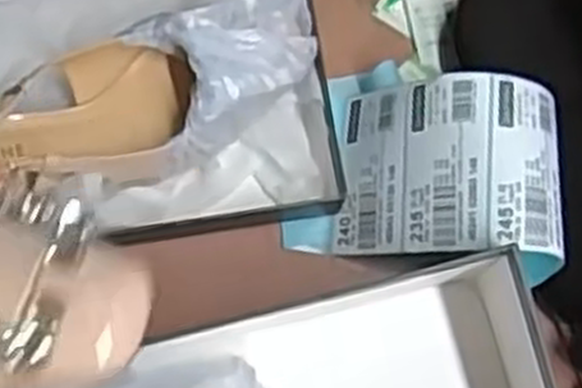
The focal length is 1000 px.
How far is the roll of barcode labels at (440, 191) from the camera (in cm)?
57.8
